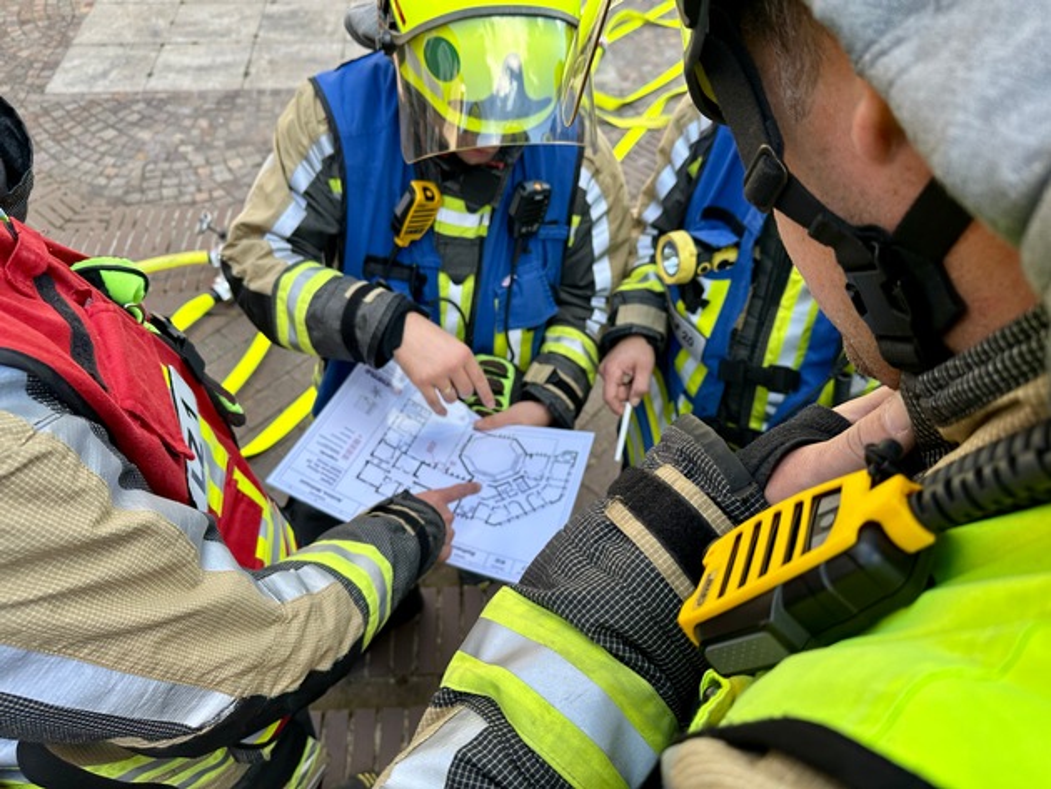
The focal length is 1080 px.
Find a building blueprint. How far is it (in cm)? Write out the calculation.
Location: (437, 456)
Opposite edges: (304, 432), (571, 506)
Apparent size = sqrt((571 - 304)**2 + (506 - 432)**2) = 277 px
Physical size ~ 39.9 cm
Distance from the camera = focal length * physical size / apparent size = 1080 * 39.9 / 277 = 155.6 cm
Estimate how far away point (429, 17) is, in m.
1.306
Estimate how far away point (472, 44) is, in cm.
132.1
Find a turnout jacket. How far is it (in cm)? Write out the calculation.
Location: (457, 257)
Opposite edges: (251, 194), (608, 294)
Apparent size = sqrt((608 - 251)**2 + (294 - 194)**2) = 371 px
Physical size ~ 51.8 cm
Distance from the camera = focal length * physical size / apparent size = 1080 * 51.8 / 371 = 150.8 cm
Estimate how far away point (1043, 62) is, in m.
0.710
